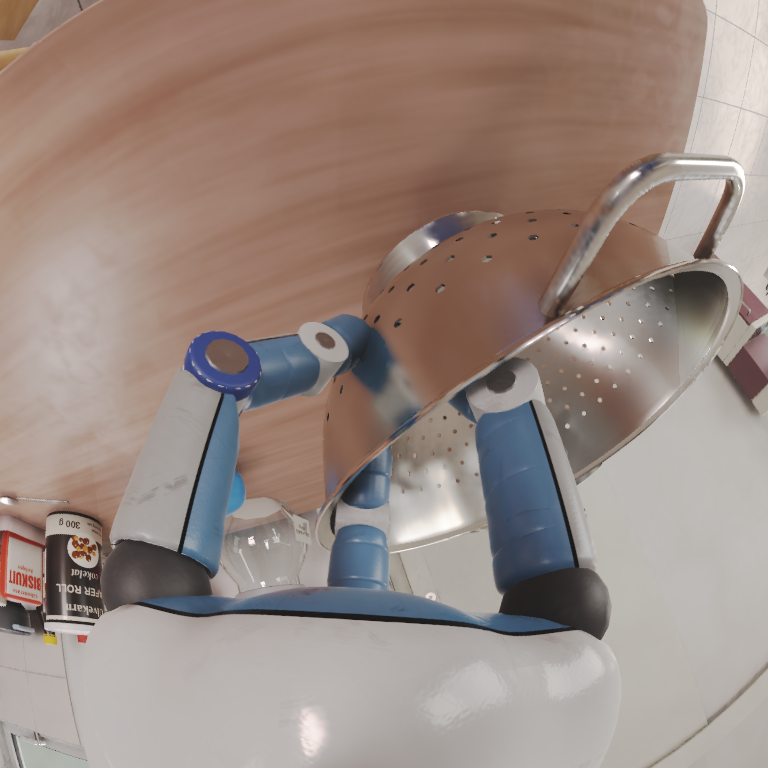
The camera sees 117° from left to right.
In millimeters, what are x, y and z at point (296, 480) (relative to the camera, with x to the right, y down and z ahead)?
(-127, 140, 524)

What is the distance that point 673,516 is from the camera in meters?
1.306

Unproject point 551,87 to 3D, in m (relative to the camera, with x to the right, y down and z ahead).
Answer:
(0.116, -0.205, 0.185)

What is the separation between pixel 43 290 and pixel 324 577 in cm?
57.7

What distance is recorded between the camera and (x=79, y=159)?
0.452 ft

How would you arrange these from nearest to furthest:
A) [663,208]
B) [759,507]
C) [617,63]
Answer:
[617,63] → [663,208] → [759,507]

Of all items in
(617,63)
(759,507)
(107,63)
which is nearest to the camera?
(107,63)

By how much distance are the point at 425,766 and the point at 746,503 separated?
2.286 metres

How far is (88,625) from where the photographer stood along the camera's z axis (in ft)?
1.088

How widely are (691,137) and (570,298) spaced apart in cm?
186.9

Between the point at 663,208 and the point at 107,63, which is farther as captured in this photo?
the point at 663,208

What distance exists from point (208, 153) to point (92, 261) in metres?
0.109

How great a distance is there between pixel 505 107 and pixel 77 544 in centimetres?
71.4

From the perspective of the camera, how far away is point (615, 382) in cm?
23.8

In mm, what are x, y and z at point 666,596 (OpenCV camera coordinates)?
(1222, 919, 1118)

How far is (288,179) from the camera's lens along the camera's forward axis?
0.202m

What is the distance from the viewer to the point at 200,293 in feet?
0.803

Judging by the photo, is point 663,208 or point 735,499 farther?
point 735,499

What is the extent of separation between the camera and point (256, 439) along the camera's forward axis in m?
0.411

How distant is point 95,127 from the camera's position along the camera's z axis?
0.423ft

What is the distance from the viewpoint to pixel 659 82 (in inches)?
7.11

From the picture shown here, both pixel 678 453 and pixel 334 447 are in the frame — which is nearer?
pixel 334 447

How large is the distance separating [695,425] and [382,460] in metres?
2.176
